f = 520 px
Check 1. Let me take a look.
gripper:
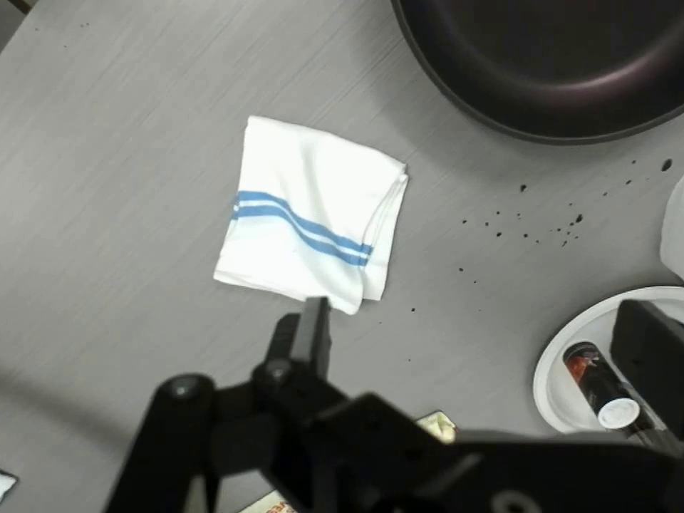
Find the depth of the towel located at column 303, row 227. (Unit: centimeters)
46.5 centimeters from the camera.
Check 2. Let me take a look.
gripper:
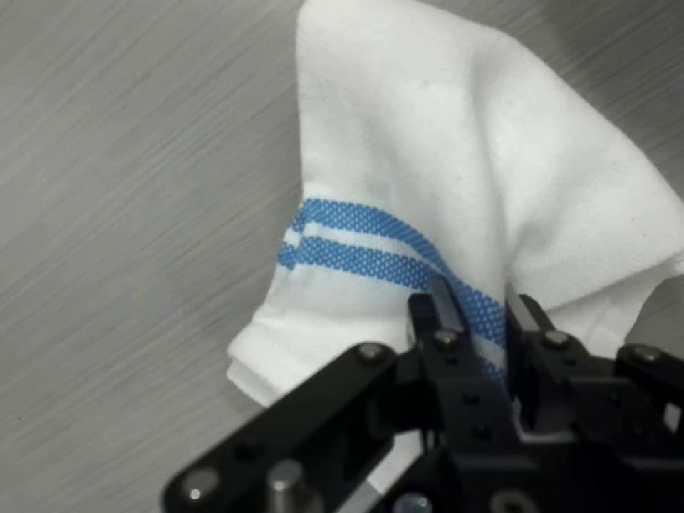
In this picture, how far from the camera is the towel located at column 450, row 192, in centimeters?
I'd estimate 14.8 centimeters.
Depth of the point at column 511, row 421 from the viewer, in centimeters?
Roughly 9.1 centimeters from the viewpoint.
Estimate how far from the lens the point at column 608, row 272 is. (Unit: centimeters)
Estimated at 15.6 centimeters.
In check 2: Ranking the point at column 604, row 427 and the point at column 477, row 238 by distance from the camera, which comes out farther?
Looks like the point at column 477, row 238.
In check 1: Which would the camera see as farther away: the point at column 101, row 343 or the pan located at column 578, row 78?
The point at column 101, row 343 sits farther back.
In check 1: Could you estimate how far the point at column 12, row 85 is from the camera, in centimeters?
The depth is 44.5 centimeters.
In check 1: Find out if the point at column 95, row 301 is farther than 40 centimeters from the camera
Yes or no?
yes
